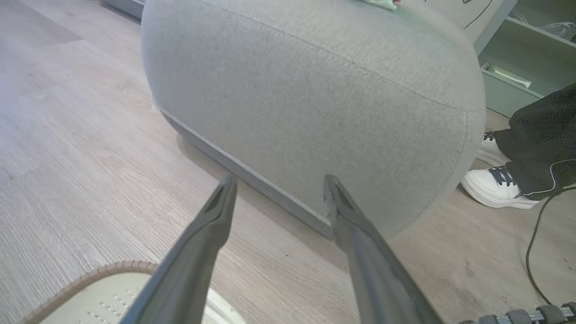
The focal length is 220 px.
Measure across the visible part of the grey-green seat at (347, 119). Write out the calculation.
Actual span ≈ 51.8 cm
Endpoints: (167, 119), (485, 119)
Span in the image = 485 - 167 = 318 px
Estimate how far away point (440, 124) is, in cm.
21.9
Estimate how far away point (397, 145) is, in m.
0.234
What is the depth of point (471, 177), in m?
0.627
